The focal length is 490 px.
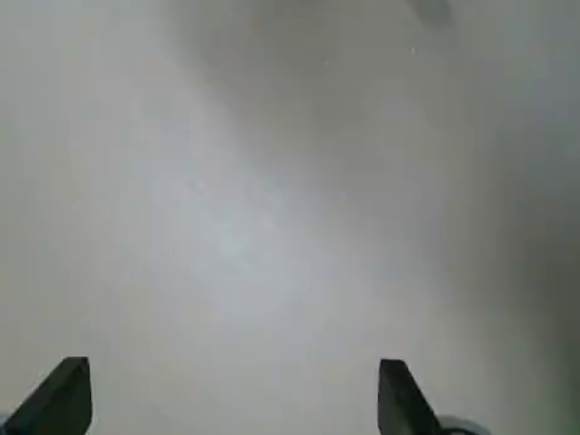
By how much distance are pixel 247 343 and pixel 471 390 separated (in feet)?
0.837

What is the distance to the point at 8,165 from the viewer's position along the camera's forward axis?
44.3 cm

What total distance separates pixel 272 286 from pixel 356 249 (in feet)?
0.304

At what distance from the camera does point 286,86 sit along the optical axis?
44.5 cm

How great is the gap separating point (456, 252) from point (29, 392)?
471mm

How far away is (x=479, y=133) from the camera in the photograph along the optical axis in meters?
0.472

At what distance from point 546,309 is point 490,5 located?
0.313m

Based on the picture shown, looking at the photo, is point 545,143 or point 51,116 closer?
point 51,116

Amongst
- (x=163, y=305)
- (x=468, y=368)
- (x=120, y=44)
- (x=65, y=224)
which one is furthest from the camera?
(x=468, y=368)

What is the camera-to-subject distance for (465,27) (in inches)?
17.50

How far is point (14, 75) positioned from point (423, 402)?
1.464 ft

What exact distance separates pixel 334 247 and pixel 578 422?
14.15 inches

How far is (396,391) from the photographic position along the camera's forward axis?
0.403ft

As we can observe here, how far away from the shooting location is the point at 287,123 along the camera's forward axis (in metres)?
0.455

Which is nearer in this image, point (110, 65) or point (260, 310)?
point (110, 65)

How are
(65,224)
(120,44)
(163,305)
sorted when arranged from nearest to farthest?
(120,44) < (65,224) < (163,305)

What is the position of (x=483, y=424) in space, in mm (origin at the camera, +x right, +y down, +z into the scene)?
(217, 233, 567)

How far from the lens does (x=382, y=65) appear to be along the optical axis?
1.467 feet

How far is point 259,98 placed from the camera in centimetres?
44.6

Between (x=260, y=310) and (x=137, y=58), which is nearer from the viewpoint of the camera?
(x=137, y=58)

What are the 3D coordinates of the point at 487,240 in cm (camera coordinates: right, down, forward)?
(19.8, 2.3, 50.4)

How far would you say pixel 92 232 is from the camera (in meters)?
0.468

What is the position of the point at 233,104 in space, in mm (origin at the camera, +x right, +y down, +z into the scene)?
(-52, -104, 446)
